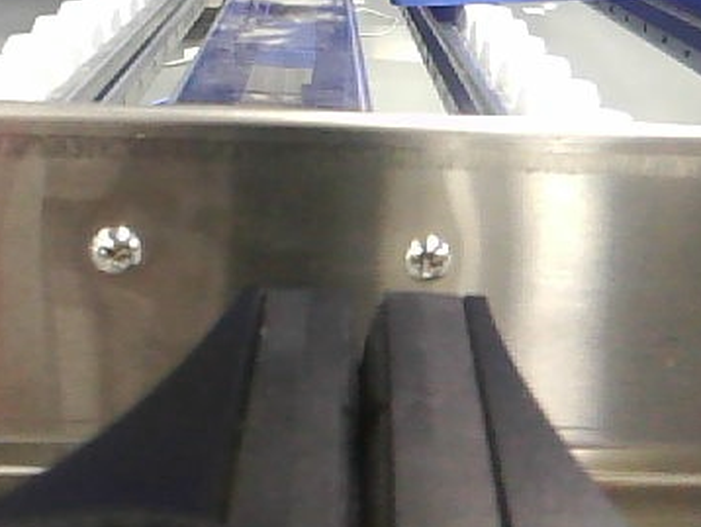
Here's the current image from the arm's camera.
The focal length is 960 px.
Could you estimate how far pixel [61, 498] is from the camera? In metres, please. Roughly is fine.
I'd say 0.07 m.
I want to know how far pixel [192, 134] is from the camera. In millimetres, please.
The camera is 184 mm from pixel [192, 134].
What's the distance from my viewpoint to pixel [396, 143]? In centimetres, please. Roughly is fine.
It's about 19 cm away.
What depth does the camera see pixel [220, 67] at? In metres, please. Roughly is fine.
0.28 m.
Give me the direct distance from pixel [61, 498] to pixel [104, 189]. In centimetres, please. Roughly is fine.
About 12 cm apart.
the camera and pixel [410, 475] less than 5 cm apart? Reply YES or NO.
NO
